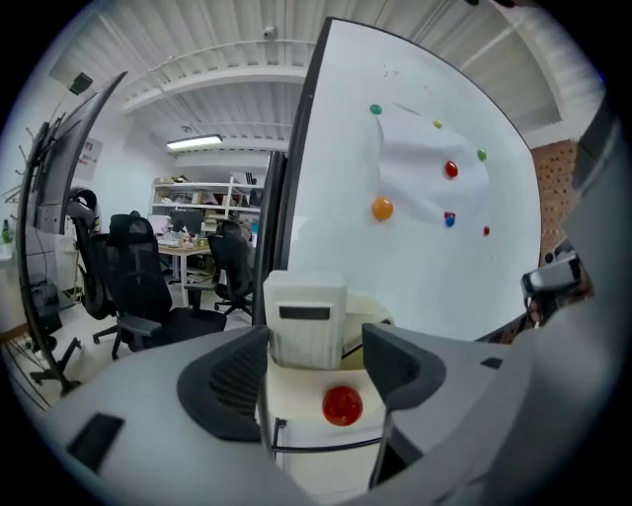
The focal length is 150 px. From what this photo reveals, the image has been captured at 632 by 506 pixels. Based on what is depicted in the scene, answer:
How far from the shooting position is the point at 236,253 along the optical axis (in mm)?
1323

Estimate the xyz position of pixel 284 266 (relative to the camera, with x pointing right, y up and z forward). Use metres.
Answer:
(-0.040, -0.021, 0.189)

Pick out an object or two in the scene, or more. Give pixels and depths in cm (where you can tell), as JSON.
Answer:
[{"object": "cream box", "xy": [305, 341], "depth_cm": 8.8}, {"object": "red magnet", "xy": [342, 405]}]

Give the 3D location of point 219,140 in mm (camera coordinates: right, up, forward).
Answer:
(-1577, 1797, 1870)

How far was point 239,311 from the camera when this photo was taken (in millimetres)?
1681

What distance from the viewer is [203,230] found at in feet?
7.006

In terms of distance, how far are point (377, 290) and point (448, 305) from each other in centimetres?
17.6

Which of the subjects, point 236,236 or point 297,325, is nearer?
point 297,325

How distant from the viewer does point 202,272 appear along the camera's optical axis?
2.270 m

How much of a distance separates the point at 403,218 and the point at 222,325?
44.76 inches

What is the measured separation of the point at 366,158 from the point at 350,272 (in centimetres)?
16.0

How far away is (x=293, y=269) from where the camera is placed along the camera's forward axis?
0.191 meters

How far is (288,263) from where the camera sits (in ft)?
0.621

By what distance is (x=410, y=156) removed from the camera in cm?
18.7

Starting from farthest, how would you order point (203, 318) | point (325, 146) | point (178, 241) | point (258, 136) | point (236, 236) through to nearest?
point (258, 136)
point (178, 241)
point (236, 236)
point (203, 318)
point (325, 146)

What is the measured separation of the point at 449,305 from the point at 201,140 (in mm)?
3335

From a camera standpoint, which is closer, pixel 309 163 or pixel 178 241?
pixel 309 163

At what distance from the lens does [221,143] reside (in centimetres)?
242.4
